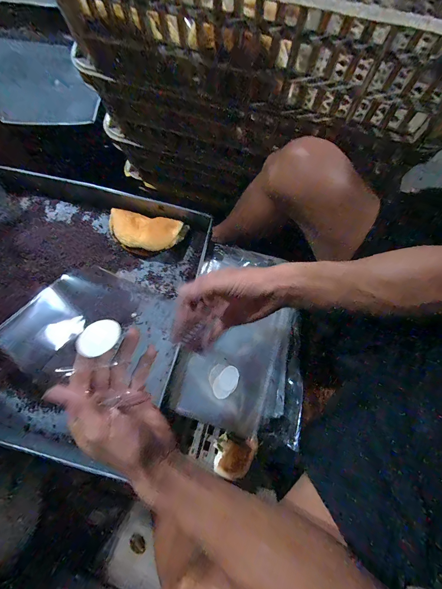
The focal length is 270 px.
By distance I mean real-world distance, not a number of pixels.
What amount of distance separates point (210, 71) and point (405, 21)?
0.768ft

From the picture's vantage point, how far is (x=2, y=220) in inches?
21.74

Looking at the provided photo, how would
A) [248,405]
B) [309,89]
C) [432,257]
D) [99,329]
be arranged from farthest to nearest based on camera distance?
[248,405]
[309,89]
[432,257]
[99,329]

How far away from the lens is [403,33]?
0.279 metres

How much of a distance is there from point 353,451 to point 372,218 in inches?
12.55

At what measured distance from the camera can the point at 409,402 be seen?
13.41 inches

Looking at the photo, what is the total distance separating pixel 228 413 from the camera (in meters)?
0.459

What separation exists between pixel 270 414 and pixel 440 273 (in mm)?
312

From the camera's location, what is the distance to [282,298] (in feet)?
1.057

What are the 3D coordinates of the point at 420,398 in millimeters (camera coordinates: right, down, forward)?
(244, 127, 333)

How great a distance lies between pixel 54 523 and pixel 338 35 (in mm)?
851

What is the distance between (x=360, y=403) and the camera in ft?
1.250

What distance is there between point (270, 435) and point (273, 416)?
29 millimetres

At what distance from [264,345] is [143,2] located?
50.0cm

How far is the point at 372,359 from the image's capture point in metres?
0.389

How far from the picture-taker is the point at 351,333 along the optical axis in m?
0.415

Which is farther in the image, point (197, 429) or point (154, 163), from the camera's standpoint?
point (154, 163)

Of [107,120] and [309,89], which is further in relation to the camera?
[107,120]

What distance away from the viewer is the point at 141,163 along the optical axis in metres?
0.600

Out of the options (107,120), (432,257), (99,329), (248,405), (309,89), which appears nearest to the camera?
(99,329)

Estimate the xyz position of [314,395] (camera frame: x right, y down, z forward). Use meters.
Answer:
(0.146, 0.157, 0.423)

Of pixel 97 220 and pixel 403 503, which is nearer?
pixel 403 503

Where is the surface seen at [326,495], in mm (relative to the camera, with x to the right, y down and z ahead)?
(129, 245, 331)
